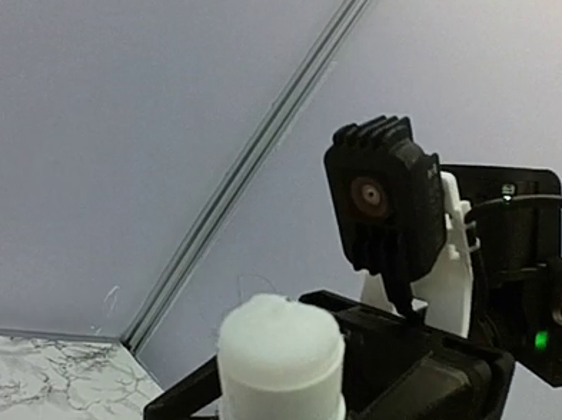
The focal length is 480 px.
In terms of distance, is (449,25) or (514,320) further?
(449,25)

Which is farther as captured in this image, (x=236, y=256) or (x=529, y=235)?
(x=236, y=256)

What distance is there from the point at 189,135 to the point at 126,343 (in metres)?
0.409

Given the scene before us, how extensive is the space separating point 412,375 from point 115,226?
626 mm

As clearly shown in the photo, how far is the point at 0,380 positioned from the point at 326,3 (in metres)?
0.776

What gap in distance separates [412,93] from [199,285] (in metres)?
0.492

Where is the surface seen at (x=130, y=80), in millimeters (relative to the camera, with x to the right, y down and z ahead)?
(-195, -167, 591)

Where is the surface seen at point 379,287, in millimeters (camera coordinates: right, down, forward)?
(43, 34, 207)

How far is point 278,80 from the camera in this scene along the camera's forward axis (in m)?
0.814

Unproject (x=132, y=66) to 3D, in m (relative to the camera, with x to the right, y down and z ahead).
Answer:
(-0.191, -0.182, 0.579)

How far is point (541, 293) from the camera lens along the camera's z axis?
9.21 inches

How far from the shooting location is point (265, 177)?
840 mm

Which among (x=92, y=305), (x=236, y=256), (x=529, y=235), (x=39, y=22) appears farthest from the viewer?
(x=236, y=256)

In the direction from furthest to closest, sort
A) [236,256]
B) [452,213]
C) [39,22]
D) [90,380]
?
[236,256], [90,380], [39,22], [452,213]

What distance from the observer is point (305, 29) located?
2.613 feet

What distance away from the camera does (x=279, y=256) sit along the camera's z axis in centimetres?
79.3

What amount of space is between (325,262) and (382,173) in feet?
2.007

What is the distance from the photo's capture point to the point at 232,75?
728mm

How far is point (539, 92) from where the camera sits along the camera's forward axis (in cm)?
66.5

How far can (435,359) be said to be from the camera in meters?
0.154

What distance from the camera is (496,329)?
0.751 ft

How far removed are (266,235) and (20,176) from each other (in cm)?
41.4

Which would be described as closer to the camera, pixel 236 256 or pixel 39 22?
pixel 39 22
